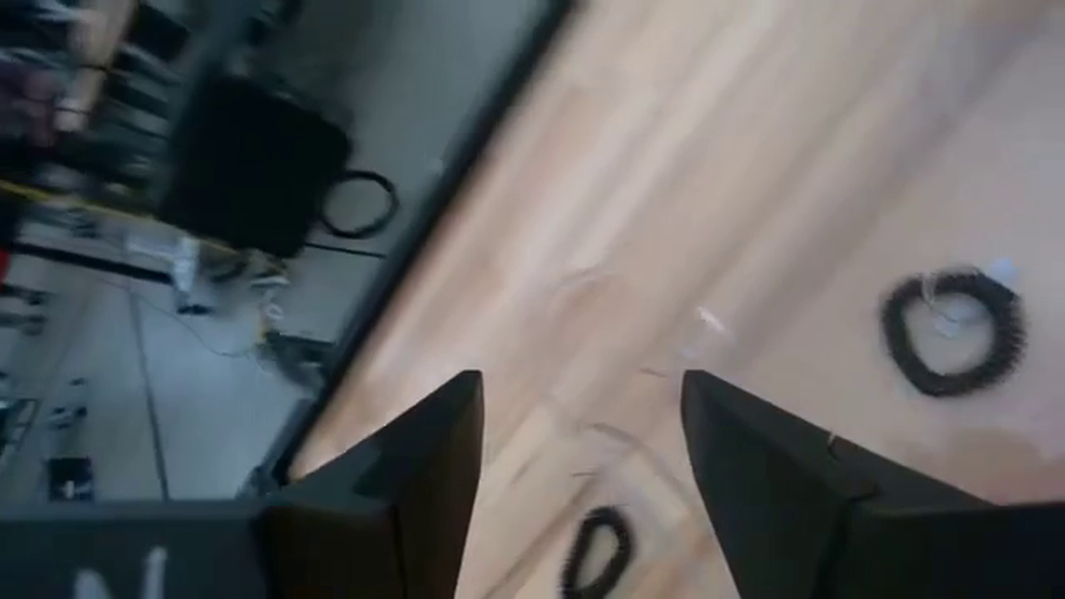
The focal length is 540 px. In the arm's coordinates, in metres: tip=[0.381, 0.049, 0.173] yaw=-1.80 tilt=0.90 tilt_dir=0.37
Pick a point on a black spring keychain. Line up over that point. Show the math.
Black spring keychain: pixel (970, 283)
Going straight down, the gripper lands at: (794, 456)
Offset right in the picture ≈ 0.082 m
Offset up in the picture ≈ 0.065 m
Picture right, in the arm's axes = (cos(yaw), sin(yaw)) = (cos(-1.80), sin(-1.80)) = (-0.227, -0.974)
Picture up, in the arm's axes = (-sin(yaw), cos(yaw)) = (0.974, -0.227)
Move = offset right · picture right + offset up · picture up = 0.082 · (-0.227, -0.974) + 0.065 · (0.974, -0.227) = (0.045, -0.095) m
Target = tip + move = (0.381, 0.049) + (0.045, -0.095) = (0.426, -0.046) m
Length of the move = √(0.045² + (-0.095)²) = 0.105 m
Lined up before the move (within 0.02 m)? 0.105 ≥ 0.02, so no
